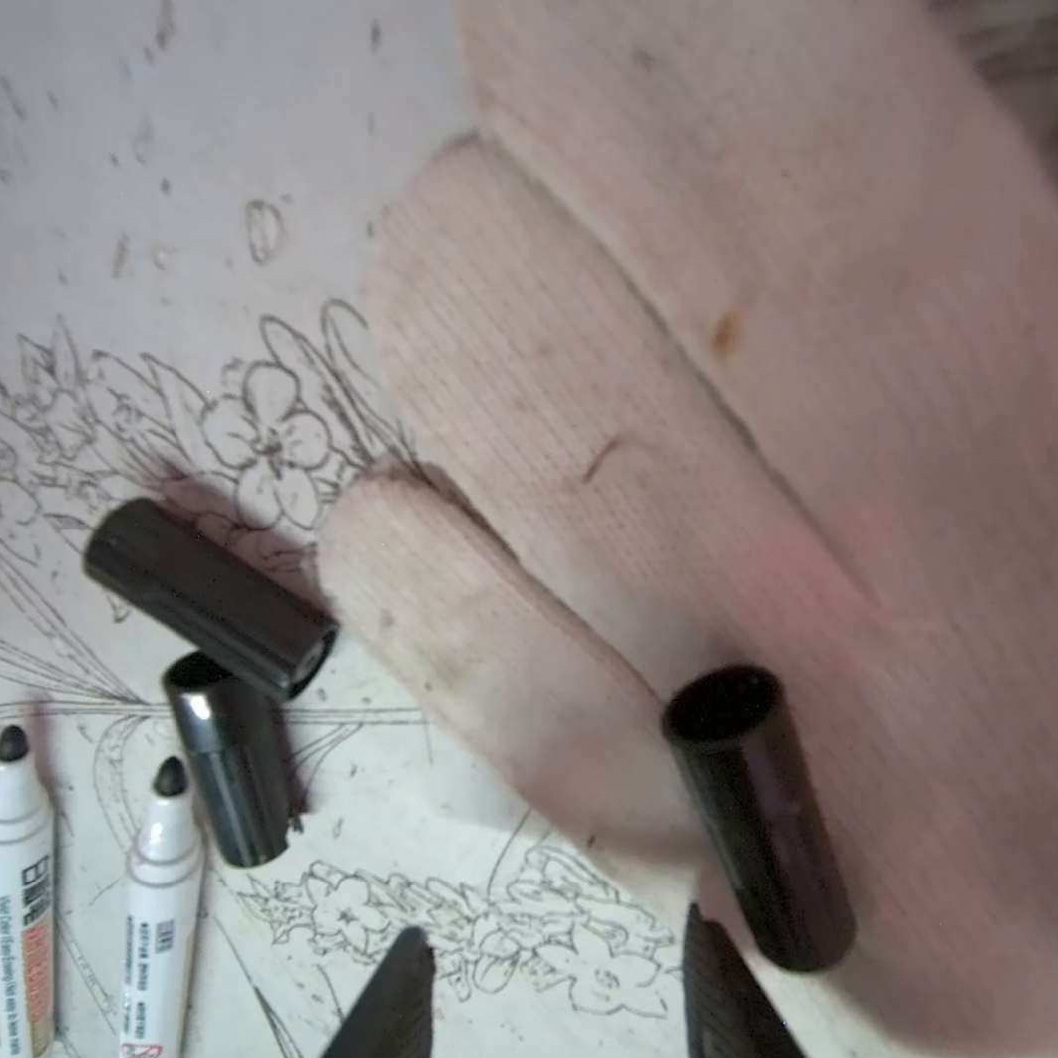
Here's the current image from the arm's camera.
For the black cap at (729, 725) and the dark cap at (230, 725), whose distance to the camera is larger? My answer is the dark cap.
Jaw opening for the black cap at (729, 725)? It measures about 12mm.
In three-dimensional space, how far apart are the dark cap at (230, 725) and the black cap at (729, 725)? Estimated: 76mm.
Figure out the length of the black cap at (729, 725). About 36mm.
